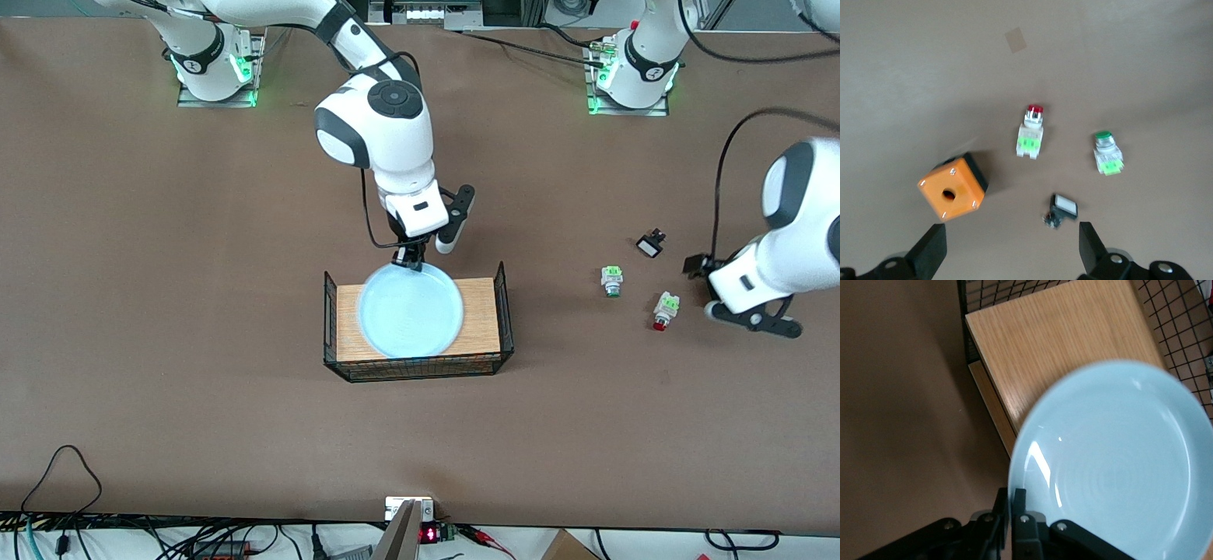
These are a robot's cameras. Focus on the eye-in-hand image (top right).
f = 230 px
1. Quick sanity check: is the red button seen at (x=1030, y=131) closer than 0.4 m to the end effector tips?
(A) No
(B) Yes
B
